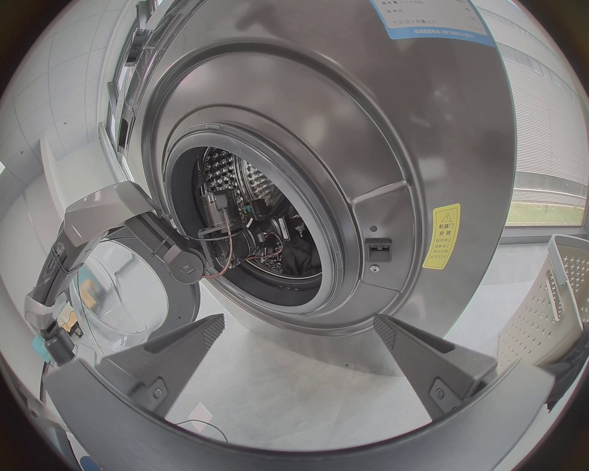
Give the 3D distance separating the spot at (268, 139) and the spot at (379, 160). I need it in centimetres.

8.1 centimetres.

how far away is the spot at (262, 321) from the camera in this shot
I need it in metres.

0.398 metres.

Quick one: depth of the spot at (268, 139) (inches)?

4.4 inches.

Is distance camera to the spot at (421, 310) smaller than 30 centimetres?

Yep.

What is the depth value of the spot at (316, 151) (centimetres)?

10.2 centimetres.

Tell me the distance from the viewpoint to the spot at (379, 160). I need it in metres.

0.084 metres.

